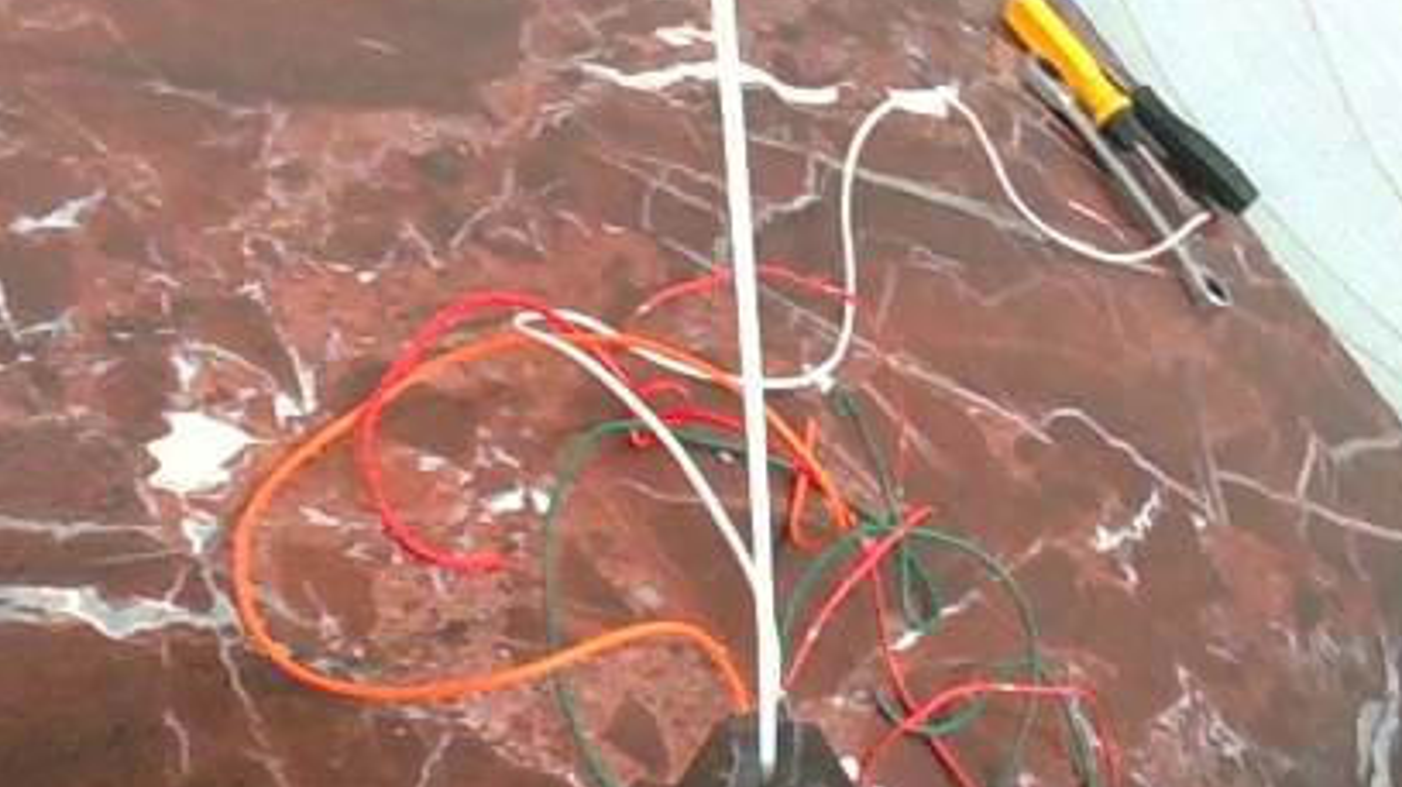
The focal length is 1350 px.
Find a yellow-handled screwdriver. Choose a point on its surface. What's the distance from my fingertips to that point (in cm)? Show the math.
Where the fingertips would meet: at (713, 747), depth ≈ 15.0 cm
Yellow-handled screwdriver: at (1128, 115), depth ≈ 56.3 cm
Ahead = object depth - fingertip depth = 56.3 - 15.0 = 41.3 cm
Right of the fingertips ≈ 15.7 cm
Down from the fingertips ≈ -21.6 cm
Straight-line distance = sqrt(ahead^2 + right^2 + down^2) = sqrt(41.3^2 + 15.7^2 + (-21.6)^2) = 49.2 cm
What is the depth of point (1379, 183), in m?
0.641
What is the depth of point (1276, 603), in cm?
44.4
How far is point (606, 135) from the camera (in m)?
0.371
